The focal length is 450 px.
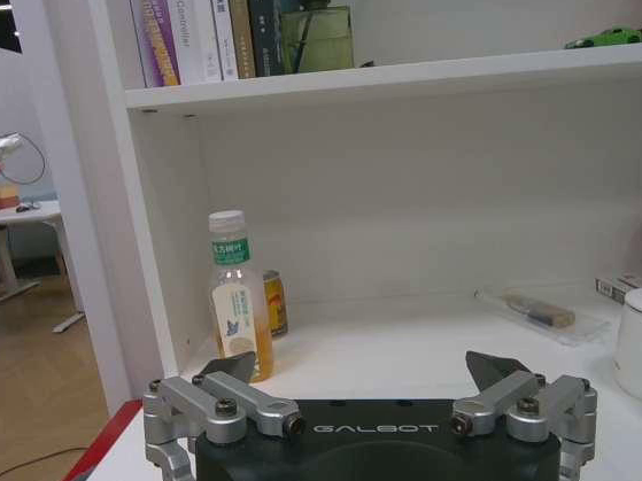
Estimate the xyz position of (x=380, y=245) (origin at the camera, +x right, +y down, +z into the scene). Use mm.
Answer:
(101, 8, 759)

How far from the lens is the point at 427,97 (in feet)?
2.25

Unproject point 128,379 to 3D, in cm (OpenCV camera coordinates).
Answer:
(-36.0, 26.0, 84.7)

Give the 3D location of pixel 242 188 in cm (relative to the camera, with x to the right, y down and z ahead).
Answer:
(-12.7, -8.5, 75.2)

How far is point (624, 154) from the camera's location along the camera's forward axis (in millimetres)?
703

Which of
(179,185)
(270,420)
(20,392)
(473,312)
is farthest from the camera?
(20,392)

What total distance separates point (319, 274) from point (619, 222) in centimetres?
50.8

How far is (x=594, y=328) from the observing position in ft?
1.87

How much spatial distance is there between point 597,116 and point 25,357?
2826mm

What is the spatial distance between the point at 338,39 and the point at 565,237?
488mm

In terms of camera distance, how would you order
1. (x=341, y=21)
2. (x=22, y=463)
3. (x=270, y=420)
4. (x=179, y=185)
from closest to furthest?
(x=270, y=420) < (x=341, y=21) < (x=179, y=185) < (x=22, y=463)

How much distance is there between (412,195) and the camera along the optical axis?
738 millimetres

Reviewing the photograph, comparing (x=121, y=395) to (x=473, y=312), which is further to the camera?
(x=121, y=395)

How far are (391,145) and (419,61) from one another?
131mm

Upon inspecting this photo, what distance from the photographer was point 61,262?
13.158 ft

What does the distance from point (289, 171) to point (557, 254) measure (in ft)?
1.54

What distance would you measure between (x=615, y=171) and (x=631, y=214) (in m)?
0.08

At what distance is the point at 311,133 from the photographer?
0.72m

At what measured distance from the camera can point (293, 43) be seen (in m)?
0.58

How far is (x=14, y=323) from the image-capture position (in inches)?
118.09

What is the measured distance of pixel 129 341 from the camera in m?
0.83

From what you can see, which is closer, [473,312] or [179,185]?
[179,185]

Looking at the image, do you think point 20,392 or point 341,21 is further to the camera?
point 20,392
